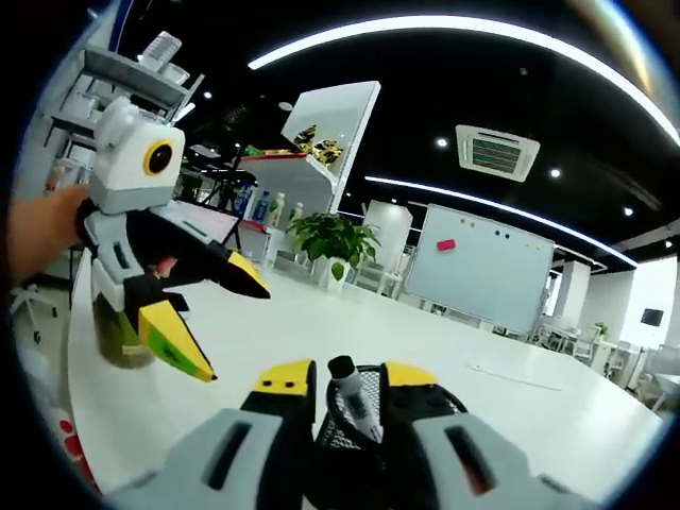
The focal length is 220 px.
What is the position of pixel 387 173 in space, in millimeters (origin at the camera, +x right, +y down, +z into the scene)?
(788, -1750, 4548)

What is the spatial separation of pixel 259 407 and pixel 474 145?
2734 mm

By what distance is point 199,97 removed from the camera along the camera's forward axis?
102.80 inches

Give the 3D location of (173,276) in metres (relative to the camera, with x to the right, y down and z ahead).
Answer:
(-0.363, 0.044, 0.354)

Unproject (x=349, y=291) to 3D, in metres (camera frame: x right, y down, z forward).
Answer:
(-0.006, 0.159, 0.975)

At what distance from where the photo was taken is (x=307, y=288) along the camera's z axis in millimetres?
786

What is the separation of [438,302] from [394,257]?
397.4cm

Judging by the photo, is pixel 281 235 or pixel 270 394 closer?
pixel 270 394

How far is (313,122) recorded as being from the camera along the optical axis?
4.435ft

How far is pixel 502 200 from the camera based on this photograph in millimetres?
3637

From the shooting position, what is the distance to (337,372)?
0.104m

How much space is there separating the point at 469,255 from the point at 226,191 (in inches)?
52.23

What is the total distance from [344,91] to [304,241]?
46.07 inches

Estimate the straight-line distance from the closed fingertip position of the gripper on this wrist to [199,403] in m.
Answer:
0.167

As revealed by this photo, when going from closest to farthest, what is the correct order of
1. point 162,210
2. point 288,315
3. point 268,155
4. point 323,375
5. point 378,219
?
1. point 162,210
2. point 323,375
3. point 288,315
4. point 268,155
5. point 378,219

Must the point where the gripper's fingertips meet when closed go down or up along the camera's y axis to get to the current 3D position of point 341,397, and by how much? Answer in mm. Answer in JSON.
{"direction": "down", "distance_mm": 21}

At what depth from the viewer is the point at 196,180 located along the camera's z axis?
533.3 cm

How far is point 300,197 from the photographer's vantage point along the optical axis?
127.6 cm

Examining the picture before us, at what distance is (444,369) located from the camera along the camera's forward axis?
1.248 ft

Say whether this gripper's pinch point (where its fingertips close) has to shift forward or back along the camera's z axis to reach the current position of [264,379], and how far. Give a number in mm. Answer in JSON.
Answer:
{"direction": "back", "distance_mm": 54}

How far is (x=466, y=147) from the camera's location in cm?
212.0

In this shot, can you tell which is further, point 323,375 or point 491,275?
point 491,275

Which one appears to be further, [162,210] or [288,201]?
[288,201]

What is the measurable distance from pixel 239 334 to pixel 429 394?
0.313 m

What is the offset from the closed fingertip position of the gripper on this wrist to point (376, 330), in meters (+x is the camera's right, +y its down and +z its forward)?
(0.054, 0.135, 0.411)

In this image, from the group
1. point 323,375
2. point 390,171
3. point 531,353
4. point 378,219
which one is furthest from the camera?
point 378,219

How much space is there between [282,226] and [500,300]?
4.454 feet
